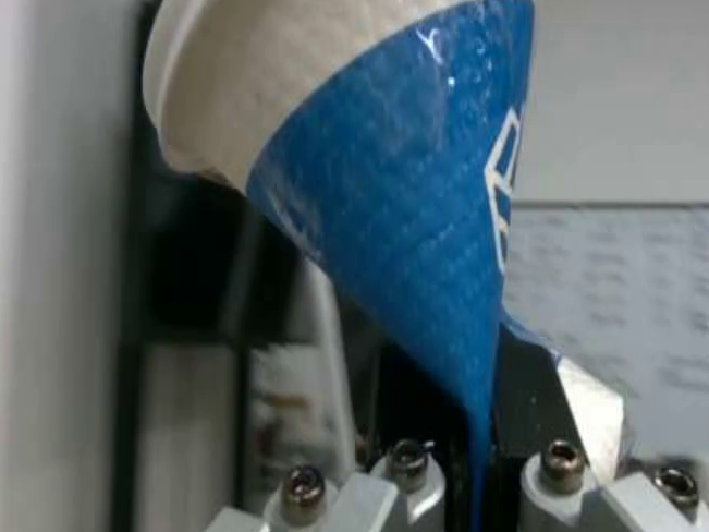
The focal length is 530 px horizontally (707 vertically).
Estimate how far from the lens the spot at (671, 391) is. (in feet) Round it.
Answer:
roughly 7 feet
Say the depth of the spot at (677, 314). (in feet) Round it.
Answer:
roughly 7 feet
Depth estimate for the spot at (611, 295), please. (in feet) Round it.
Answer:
roughly 7 feet
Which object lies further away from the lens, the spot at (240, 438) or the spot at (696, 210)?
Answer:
the spot at (696, 210)
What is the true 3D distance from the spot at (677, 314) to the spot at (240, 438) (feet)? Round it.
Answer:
roughly 6 feet
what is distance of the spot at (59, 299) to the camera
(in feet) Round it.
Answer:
roughly 3 feet
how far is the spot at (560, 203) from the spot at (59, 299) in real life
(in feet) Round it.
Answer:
roughly 7 feet
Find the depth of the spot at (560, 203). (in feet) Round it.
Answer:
roughly 8 feet
